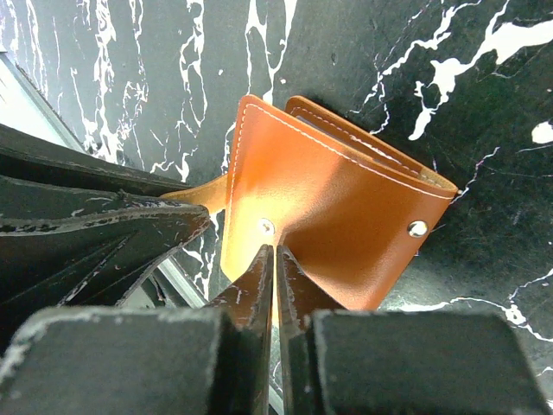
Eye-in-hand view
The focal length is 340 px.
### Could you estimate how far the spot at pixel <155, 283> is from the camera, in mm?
285 millimetres

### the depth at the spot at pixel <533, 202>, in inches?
3.8 inches

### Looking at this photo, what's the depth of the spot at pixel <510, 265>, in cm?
10.5 centimetres

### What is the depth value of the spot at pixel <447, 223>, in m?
0.114 metres

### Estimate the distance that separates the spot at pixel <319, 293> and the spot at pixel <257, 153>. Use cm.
6.4 centimetres

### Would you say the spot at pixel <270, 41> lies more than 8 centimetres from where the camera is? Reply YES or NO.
YES

